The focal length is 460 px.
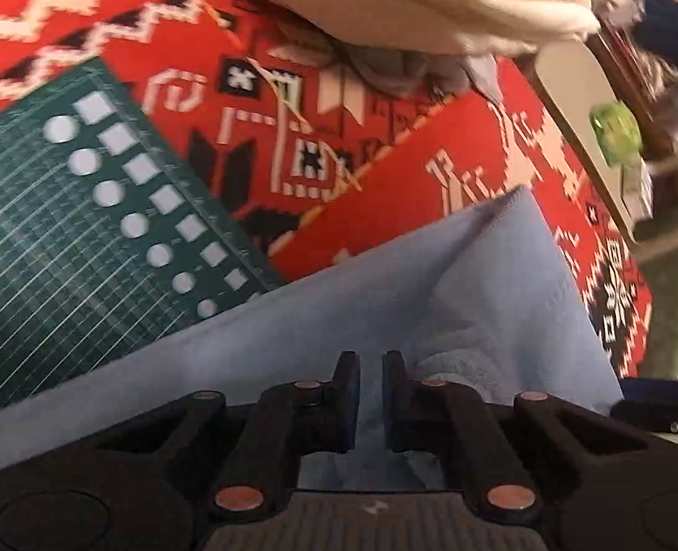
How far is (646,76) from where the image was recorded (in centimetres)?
77.9

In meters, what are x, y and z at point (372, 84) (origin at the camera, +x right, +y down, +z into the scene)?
(0.019, -0.118, 0.268)

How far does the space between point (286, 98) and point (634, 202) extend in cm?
67.4

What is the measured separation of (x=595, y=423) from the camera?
0.257ft

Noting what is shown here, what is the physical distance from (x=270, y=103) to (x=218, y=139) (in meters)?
0.039

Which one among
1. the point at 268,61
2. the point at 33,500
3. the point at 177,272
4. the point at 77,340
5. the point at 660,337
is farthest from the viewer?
the point at 660,337

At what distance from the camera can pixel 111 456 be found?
0.068 metres

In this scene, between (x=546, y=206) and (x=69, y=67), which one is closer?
(x=69, y=67)

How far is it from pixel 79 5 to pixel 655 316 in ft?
3.219

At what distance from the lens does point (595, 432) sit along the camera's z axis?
77mm

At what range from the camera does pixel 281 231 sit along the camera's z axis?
0.693ft

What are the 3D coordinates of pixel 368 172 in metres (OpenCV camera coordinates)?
(0.016, -0.056, 0.250)

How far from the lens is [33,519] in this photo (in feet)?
0.162

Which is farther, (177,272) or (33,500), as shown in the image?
(177,272)

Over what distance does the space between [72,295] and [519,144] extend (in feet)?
1.116

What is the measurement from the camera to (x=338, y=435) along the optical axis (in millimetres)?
103

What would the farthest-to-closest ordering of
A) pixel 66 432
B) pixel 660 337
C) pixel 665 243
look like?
pixel 660 337 > pixel 665 243 > pixel 66 432

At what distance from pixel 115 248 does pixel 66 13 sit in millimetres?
124

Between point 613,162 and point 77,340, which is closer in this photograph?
point 77,340

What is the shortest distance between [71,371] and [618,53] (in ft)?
3.396

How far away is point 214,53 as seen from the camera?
212mm

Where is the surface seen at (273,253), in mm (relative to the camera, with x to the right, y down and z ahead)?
(-29, -10, 206)

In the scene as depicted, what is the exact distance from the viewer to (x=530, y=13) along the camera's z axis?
194 millimetres
